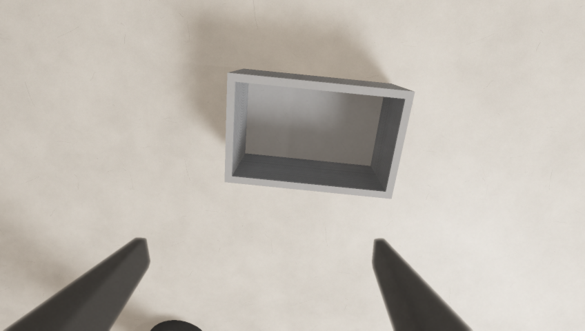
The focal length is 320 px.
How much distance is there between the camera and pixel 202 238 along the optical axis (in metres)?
0.39

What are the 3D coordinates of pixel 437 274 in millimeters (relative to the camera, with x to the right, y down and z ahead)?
(178, 135, 395)

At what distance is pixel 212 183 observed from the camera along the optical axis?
0.36 m

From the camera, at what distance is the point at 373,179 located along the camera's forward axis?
1.013ft

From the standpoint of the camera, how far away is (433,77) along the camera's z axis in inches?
12.55

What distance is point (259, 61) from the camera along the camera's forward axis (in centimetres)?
31.9

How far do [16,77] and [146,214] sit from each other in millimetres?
194

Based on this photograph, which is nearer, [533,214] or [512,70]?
[512,70]

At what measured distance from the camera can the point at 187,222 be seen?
382 mm

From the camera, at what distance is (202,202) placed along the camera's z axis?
1.224ft

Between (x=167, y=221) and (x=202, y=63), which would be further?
(x=167, y=221)

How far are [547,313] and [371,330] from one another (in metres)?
0.23

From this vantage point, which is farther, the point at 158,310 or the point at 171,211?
the point at 158,310

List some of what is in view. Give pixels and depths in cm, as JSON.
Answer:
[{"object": "bin", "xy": [314, 132], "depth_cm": 33.8}]

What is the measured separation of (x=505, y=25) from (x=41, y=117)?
0.48 metres

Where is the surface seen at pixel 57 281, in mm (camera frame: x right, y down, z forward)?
(-307, 150, 418)

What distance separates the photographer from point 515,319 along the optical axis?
0.41 meters

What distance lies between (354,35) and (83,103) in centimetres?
28.9
